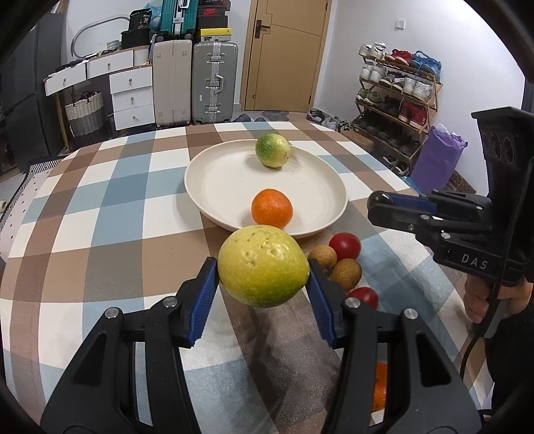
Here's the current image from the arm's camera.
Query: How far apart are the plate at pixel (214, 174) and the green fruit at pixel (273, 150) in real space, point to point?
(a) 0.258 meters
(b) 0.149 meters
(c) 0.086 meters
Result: (c) 0.086 meters
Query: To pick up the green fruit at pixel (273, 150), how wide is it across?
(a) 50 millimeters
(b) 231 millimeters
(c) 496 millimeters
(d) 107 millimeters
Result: (a) 50 millimeters
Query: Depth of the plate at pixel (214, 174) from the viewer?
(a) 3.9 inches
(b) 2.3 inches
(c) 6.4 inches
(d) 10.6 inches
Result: (d) 10.6 inches
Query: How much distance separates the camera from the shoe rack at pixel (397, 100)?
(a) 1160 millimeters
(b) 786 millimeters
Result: (a) 1160 millimeters
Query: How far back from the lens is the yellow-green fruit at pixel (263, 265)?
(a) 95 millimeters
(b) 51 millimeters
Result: (a) 95 millimeters
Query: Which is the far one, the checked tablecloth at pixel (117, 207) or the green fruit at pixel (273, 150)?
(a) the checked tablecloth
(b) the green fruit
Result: (b) the green fruit
